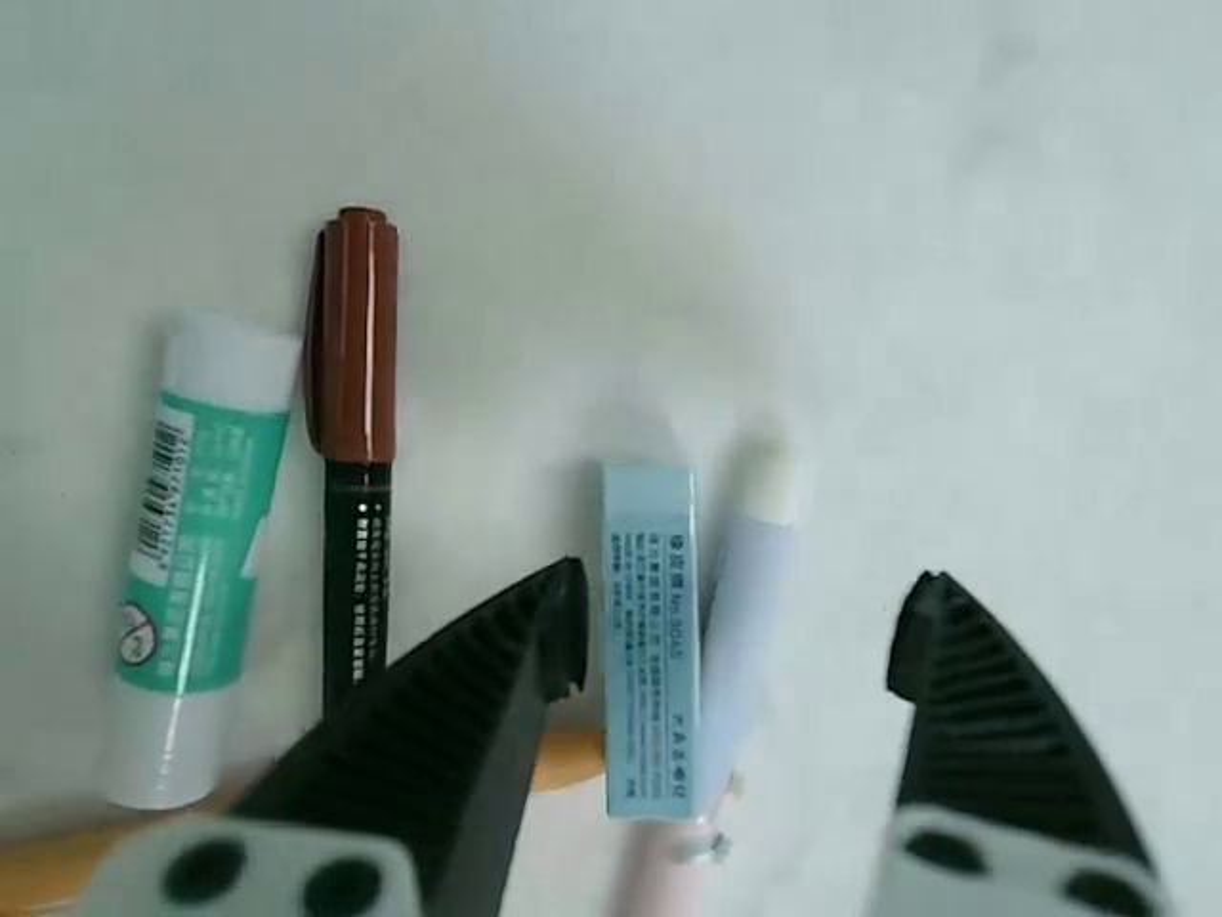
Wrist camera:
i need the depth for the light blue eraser ~14.9 cm
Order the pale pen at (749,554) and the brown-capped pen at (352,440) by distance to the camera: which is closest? the brown-capped pen
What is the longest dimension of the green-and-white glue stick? ~8.4 cm
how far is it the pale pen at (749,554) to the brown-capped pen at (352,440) ~8.0 cm
